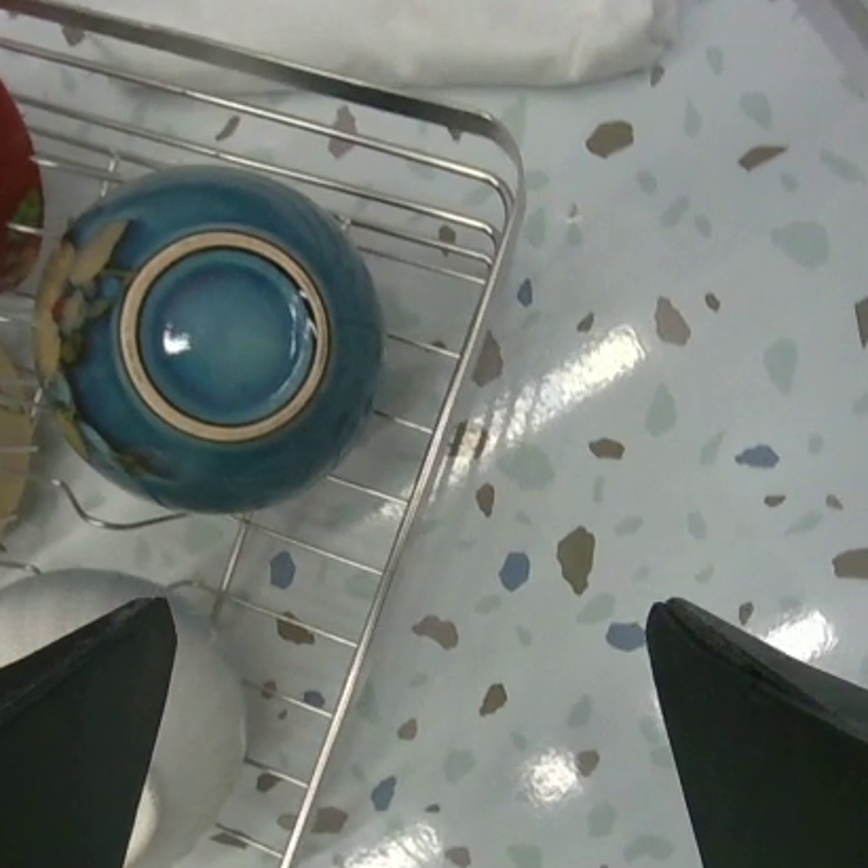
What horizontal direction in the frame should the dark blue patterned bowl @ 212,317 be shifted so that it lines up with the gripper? right
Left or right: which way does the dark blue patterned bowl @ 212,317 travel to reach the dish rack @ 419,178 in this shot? right
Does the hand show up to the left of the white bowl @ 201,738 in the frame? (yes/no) no
